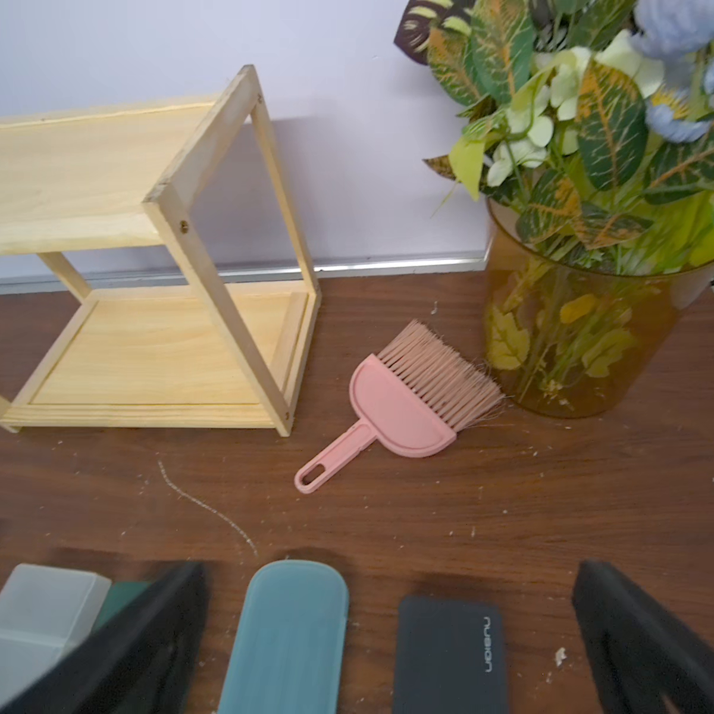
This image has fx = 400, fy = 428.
Q1. Are your fingers closer to the black case @ (x=448, y=655) or the vase? Tell me briefly.
A1. That would be the black case.

Q2. From the hand camera, give the teal case @ (x=291, y=631)'s vertical offset from the gripper centerline. Tell me briefly.
A2. You need 20.0 centimetres down.

Q3. Tell me how far the end effector's fingertips are from the pink brush. Tell me briefly.
A3. About 30.1 centimetres from the pink brush.

Q4. How far is it, along the gripper's heading, from the fingertips to the teal case @ (x=291, y=631)? Tell me briefly.
A4. I'd say 11.0 centimetres.

